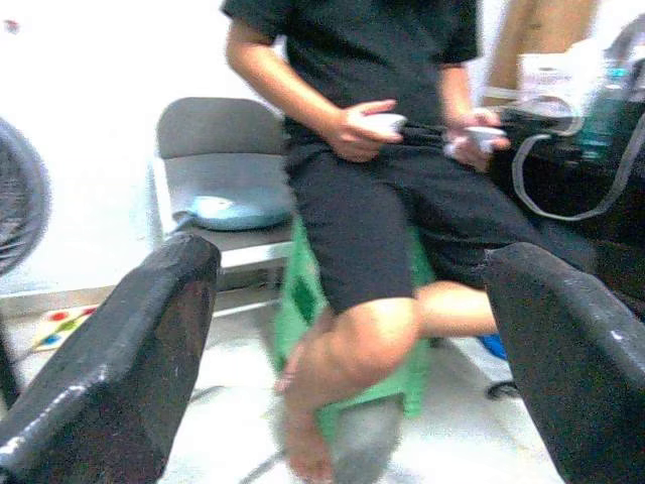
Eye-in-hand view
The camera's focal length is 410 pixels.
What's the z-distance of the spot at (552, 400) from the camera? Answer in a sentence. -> I'd say 76 mm.
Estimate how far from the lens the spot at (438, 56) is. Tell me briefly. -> About 790 mm.
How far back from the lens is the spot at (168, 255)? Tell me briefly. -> About 79 mm.
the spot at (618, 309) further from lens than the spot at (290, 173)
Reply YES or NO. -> NO.
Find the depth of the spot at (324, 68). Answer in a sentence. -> I'd say 721 mm.
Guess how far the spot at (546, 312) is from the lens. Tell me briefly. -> Somewhere near 76 mm.
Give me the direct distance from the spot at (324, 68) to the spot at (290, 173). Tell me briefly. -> Best guess: 199 mm.
